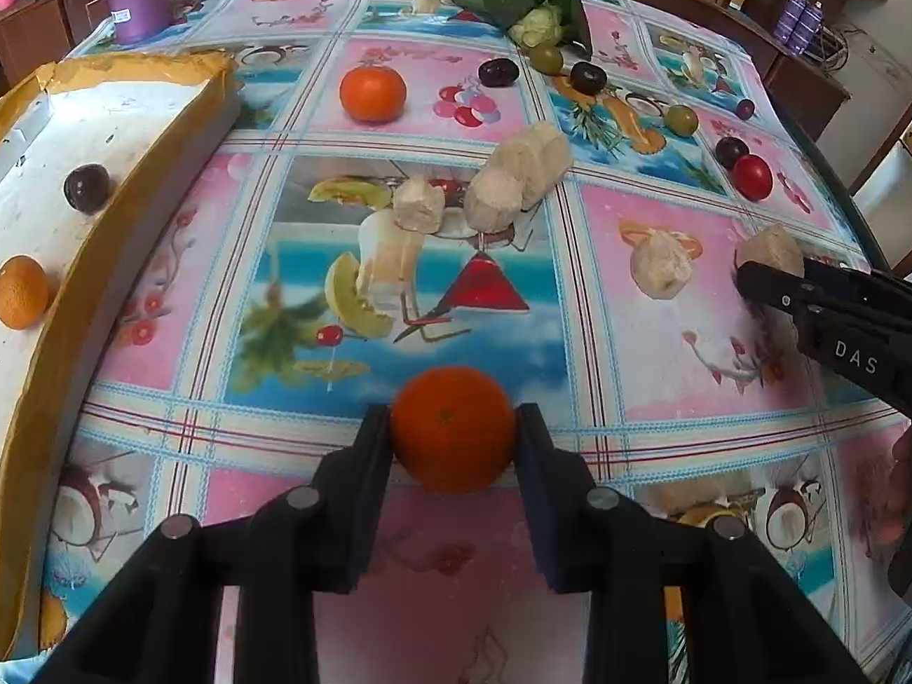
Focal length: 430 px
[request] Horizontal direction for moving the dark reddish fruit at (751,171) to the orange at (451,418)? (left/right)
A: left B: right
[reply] A
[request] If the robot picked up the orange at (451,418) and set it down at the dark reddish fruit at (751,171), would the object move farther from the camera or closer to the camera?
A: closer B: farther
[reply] B
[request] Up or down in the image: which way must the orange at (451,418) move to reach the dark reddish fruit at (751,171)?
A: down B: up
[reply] B
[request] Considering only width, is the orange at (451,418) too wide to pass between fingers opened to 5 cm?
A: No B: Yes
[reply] A
